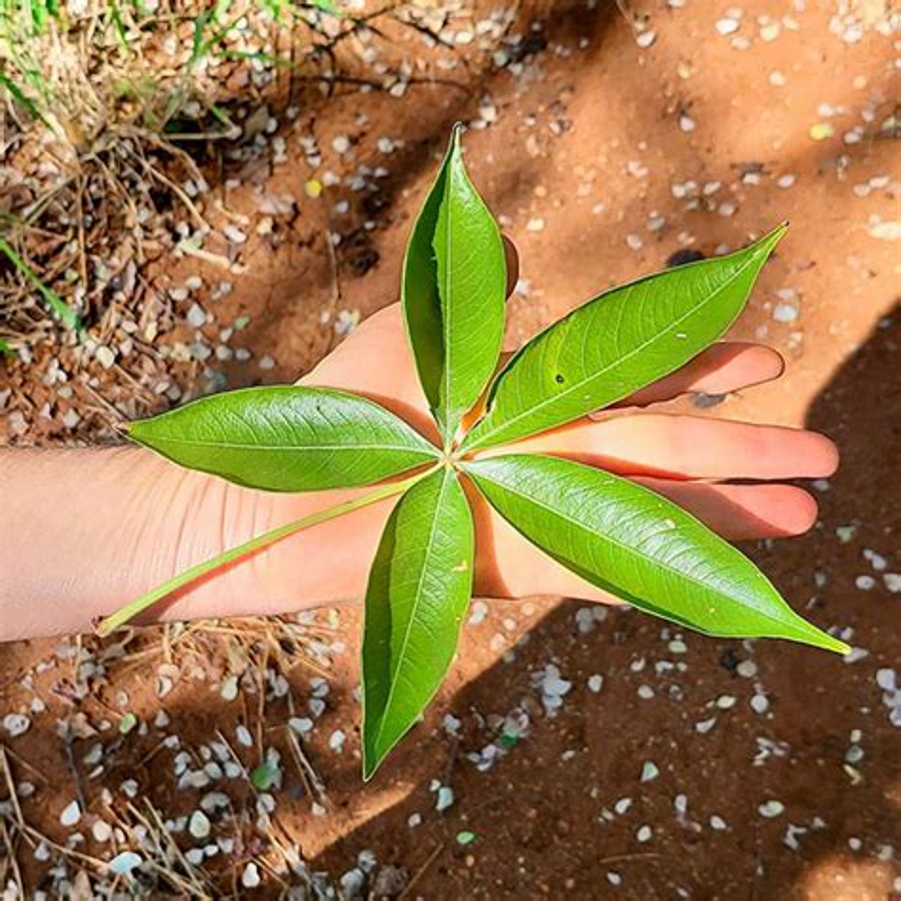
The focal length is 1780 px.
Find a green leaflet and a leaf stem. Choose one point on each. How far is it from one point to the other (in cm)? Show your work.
Green leaflet: at (641, 546), depth ≈ 56.8 cm
Leaf stem: at (248, 550), depth ≈ 62.0 cm
Gap across the image ≈ 13.2 cm
Depth gap = 62.0 - 56.8 = 5.2 cm
Distance = sqrt(gap across the image^2 + depth gap^2) = sqrt(13.2^2 + 5.2^2) = 14.2 cm
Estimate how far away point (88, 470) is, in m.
0.76
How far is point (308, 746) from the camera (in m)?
0.90
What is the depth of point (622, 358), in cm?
58.1
